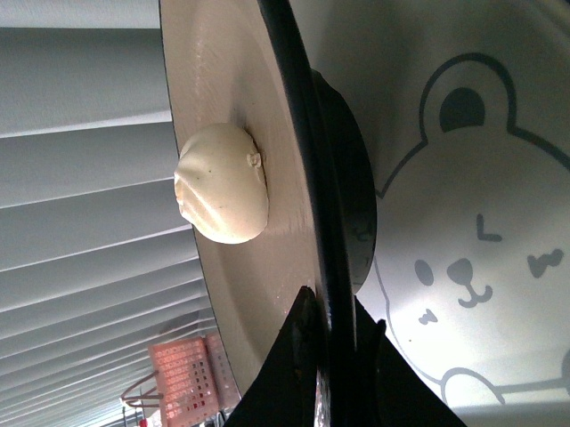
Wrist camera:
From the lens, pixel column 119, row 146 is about 0.419 m away.
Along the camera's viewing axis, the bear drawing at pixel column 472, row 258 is 0.111 m out.
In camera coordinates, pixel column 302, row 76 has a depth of 0.060 m.
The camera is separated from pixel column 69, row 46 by 0.308 m.
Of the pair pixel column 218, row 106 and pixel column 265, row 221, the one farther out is pixel column 218, row 106.
